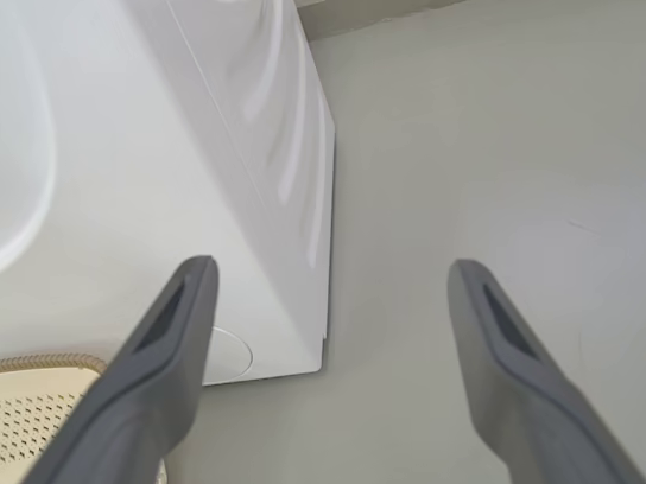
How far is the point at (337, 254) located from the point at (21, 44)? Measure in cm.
40.7 cm

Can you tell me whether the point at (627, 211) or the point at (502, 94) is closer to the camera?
The point at (627, 211)

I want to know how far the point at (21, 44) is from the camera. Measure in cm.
31.8 cm

